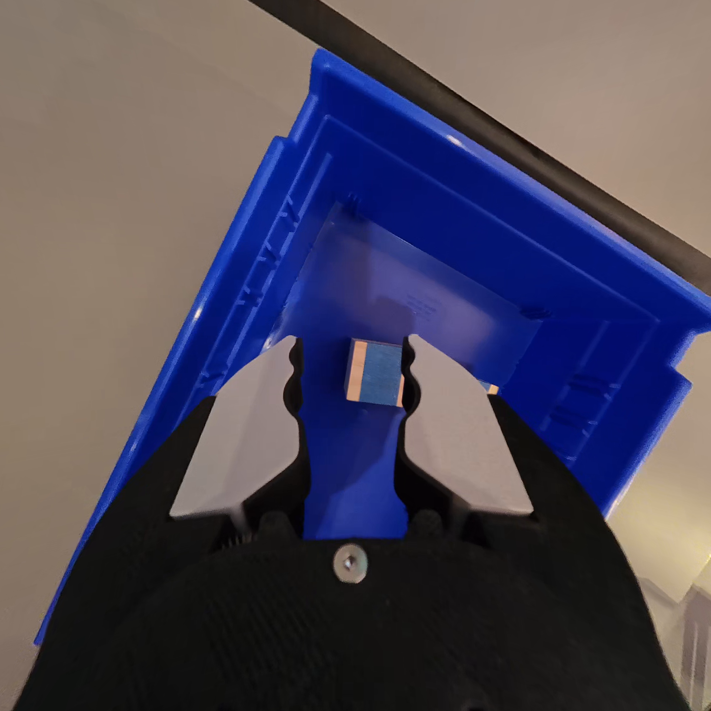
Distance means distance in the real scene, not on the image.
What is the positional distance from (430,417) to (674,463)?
0.323 m

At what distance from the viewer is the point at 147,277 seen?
211 mm

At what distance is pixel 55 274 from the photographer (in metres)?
0.206

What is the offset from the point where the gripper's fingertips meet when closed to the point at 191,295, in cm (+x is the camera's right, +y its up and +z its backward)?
(-11.7, 3.7, -7.0)

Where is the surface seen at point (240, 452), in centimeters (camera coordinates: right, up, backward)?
(-2.9, -2.4, -7.5)

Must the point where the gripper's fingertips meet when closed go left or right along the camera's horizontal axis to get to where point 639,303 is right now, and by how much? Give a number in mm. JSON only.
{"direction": "right", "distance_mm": 149}

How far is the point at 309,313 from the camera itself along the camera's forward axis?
0.724 ft

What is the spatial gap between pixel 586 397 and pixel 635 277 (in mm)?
72

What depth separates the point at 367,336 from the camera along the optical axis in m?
0.226

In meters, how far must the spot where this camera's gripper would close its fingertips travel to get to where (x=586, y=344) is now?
0.156

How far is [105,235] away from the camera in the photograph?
8.08 inches

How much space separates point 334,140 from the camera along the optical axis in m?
0.148

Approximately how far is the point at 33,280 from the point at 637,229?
17.53 inches

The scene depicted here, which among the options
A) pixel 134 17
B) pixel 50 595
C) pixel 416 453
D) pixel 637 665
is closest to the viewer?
pixel 637 665

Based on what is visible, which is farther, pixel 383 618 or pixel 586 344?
pixel 586 344

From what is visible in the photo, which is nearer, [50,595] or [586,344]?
[586,344]

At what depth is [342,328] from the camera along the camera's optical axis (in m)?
0.224

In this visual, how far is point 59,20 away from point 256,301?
0.223 metres

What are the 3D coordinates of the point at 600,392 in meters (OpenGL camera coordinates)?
(0.140, -0.021, -0.170)

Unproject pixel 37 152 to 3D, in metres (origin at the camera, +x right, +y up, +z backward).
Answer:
(-0.208, 0.133, -0.196)

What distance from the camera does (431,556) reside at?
51 millimetres

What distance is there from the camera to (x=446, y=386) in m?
0.097

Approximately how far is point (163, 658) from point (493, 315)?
9.53 inches

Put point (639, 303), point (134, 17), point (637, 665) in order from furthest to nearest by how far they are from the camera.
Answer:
point (134, 17) > point (639, 303) > point (637, 665)

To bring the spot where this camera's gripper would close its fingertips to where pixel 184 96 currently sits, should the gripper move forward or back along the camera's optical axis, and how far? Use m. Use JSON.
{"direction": "forward", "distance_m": 0.052}

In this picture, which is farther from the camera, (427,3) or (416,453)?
(427,3)

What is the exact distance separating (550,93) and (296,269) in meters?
0.222
